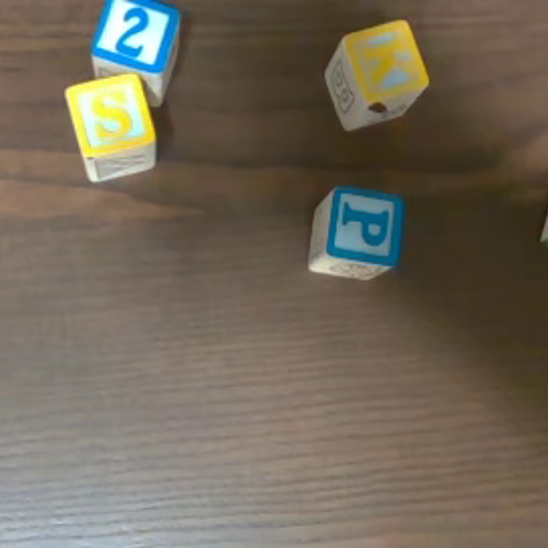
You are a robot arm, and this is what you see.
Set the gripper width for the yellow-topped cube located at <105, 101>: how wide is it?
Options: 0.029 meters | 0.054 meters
0.029 meters
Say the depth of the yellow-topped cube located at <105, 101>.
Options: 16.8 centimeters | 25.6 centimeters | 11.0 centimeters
25.6 centimeters
